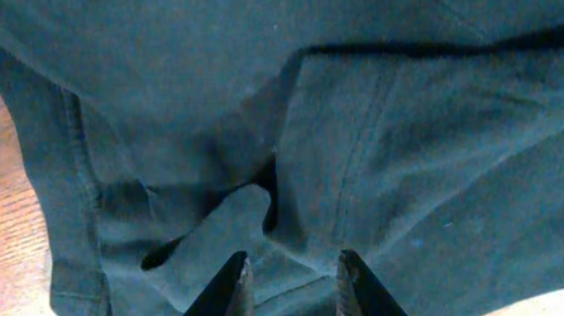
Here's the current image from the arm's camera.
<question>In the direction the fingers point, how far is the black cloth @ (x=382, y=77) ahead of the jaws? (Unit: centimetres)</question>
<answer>4.0</answer>
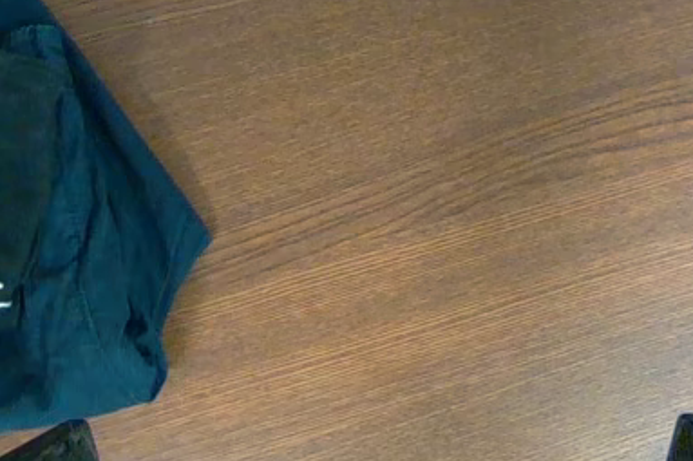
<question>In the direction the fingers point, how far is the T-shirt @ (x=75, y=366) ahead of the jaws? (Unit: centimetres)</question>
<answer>16.5</answer>
